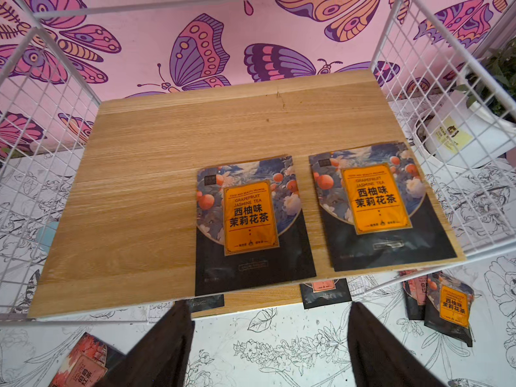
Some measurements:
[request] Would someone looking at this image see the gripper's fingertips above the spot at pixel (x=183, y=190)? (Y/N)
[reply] N
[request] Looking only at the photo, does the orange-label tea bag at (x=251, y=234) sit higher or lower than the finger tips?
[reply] higher
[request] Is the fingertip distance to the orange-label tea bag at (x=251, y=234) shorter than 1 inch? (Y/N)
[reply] N
